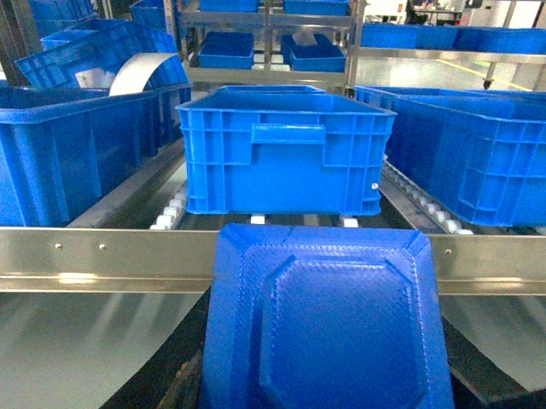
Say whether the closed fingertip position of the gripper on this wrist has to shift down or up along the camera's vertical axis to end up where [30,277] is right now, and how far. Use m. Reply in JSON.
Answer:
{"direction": "down", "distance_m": 0.062}

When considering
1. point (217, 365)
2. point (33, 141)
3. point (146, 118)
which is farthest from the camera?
point (146, 118)

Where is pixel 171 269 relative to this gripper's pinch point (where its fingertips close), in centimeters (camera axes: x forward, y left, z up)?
(36.0, 15.4, -5.2)

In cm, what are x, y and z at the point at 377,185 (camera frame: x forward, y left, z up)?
(53.4, -14.9, 4.4)

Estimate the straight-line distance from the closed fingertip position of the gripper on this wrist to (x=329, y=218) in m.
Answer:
0.47

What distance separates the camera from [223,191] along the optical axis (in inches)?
20.12

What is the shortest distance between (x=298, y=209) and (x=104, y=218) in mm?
281

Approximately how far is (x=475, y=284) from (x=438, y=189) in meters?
0.20

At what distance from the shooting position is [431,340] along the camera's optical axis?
2.67 inches

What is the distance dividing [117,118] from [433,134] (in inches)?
22.75

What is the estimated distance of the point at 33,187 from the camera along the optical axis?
428mm

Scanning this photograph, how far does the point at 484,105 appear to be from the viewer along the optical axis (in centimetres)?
85.1

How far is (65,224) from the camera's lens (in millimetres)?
482

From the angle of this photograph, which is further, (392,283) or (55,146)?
(55,146)

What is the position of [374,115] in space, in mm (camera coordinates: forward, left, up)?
(478, -130, 137)

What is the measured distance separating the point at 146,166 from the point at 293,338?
0.73 metres

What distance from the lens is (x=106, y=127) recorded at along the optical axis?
576 millimetres

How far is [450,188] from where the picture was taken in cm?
57.8

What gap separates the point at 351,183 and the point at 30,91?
0.78 metres

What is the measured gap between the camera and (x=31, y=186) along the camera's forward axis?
42.8 centimetres

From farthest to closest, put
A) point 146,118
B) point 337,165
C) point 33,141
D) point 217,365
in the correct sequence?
point 146,118 > point 337,165 > point 33,141 > point 217,365

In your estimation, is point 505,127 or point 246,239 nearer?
point 246,239

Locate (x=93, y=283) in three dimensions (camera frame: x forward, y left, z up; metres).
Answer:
(0.465, 0.253, -0.094)

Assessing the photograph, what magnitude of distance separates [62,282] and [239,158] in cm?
29.2

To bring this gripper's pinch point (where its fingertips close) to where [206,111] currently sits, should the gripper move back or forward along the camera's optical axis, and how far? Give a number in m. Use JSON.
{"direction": "forward", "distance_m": 0.357}

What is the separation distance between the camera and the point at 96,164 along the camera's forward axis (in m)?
0.54

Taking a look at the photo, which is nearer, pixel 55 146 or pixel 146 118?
pixel 55 146
